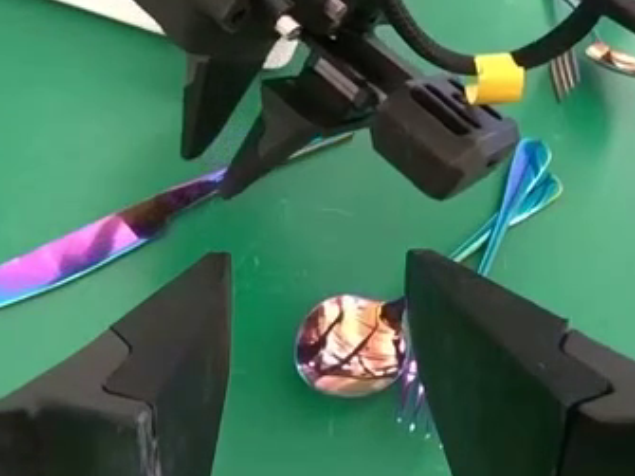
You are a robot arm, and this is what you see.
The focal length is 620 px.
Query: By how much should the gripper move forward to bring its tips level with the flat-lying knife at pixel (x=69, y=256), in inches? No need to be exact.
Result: 6 in
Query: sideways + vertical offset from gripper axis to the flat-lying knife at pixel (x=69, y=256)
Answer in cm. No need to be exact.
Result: left: 10 cm, down: 7 cm
